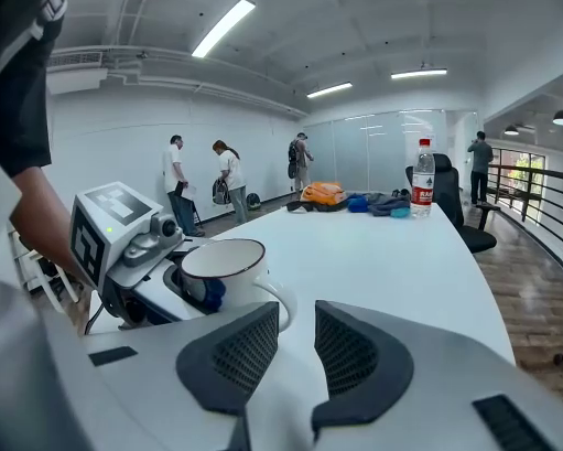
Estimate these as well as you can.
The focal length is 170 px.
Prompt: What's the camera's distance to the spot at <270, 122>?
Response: around 441 centimetres

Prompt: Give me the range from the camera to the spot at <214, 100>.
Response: around 316 centimetres

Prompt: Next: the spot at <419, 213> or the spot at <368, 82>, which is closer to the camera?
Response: the spot at <419, 213>

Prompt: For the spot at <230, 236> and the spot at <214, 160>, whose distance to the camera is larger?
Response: the spot at <214, 160>

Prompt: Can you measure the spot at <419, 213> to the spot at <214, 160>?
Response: around 394 centimetres

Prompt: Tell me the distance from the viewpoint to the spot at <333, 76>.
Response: around 370 centimetres

